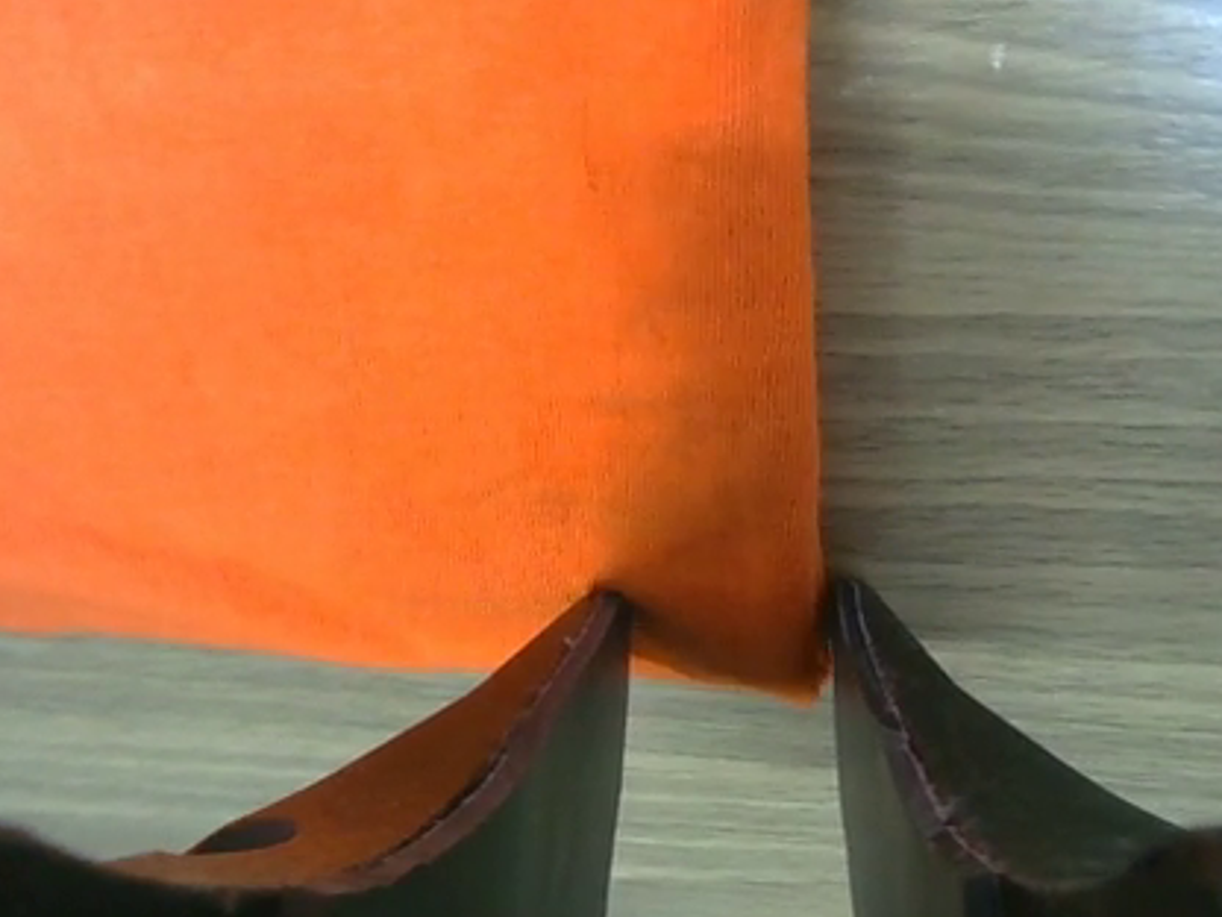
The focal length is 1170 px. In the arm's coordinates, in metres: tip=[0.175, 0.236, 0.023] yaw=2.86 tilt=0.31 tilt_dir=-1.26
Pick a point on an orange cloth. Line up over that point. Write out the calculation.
Orange cloth: pixel (315, 154)
Going straight down, the gripper lands at: (728, 620)
Offset right in the picture ≈ -0.039 m
Offset up in the picture ≈ 0.060 m
Picture right, in the arm's axes = (cos(yaw), sin(yaw)) = (cos(2.86), sin(2.86)) = (-0.961, 0.278)
Picture up, in the arm's axes = (-sin(yaw), cos(yaw)) = (-0.278, -0.961)
Move = offset right * picture right + offset up * picture up = -0.039 * (-0.961, 0.278) + 0.060 * (-0.278, -0.961) = (0.021, -0.069) m
Goal = tip + move = (0.175, 0.236) + (0.021, -0.069) = (0.196, 0.167) m
Distance to move = sqrt(0.021^2 + (-0.069)^2) = 0.072 m
Lined up already (within 0.02 m)? 0.072 >= 0.02, so no
